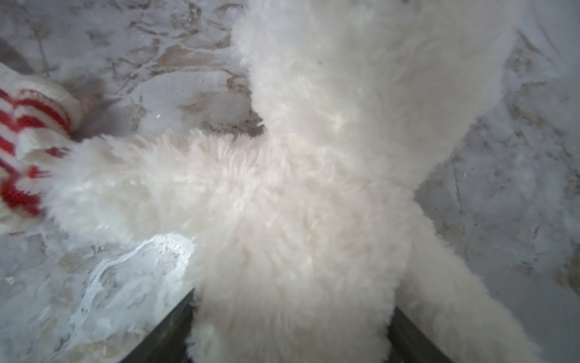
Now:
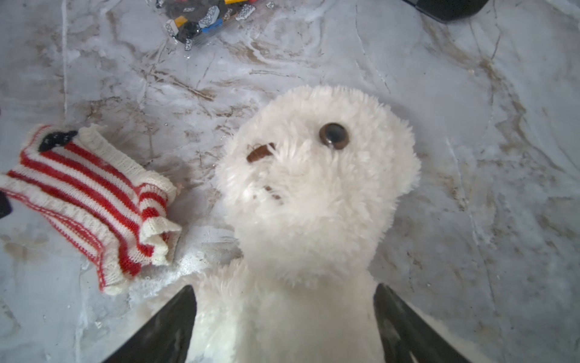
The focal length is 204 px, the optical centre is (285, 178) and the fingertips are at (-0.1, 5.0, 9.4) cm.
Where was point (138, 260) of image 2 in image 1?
[32, 191]
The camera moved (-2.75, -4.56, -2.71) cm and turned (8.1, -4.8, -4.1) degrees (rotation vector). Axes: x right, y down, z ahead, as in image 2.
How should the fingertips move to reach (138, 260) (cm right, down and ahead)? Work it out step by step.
In image 1: (32, 191)
Lens distortion: small
Without the rotation = (32, 191) rotated by (-8.1, 4.8, 4.1) degrees = (68, 202)
Disparity in x = 68 - 138 = -70 px
Pixels from centre = 68 - 285 = -217 px
Depth = (focal length · move right - pixels from centre · move ahead) / disparity = (204 · (-2.75) - (-217) · (-2.71)) / (-70) = (-561 - 588.07) / (-70) = -1149.07 / (-70) = 16.4 cm
Right of the camera ≈ -11.8 cm
Down from the camera ≈ 6.2 cm
Offset = (right, down, depth) - fingertips = (-11.8, 6.2, 16.4) - (-0.1, 5.0, 9.4) = (-11.7, 1.2, 7.0) cm
If I closed now, would that point be between the fingertips? no
